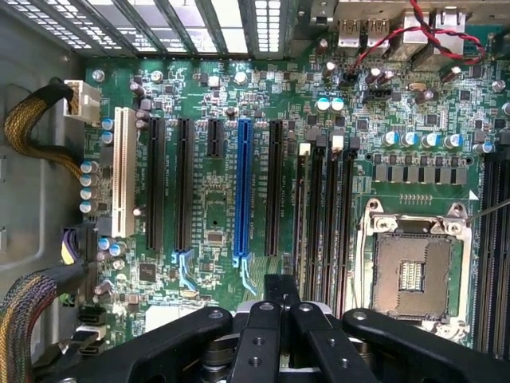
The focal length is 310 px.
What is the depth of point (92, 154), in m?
0.221
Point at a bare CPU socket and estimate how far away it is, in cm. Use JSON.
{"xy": [413, 274], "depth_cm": 21.1}
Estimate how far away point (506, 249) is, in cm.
20.4
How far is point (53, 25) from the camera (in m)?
0.173
